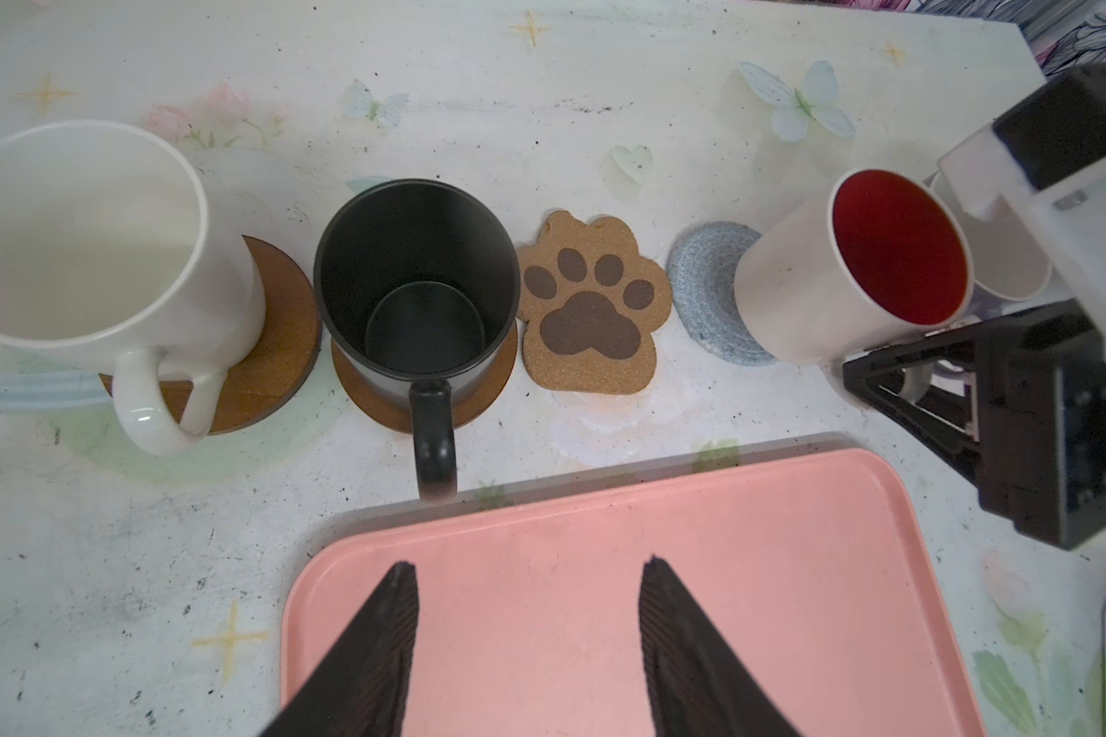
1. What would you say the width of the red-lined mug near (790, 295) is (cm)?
7.6 cm
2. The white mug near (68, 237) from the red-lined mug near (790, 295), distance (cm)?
33.4 cm
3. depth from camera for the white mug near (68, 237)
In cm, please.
18.5 cm
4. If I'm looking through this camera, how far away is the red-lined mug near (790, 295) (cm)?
24.3 cm
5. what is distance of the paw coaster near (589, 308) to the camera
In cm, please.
30.0 cm
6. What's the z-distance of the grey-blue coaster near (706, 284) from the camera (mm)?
324 mm
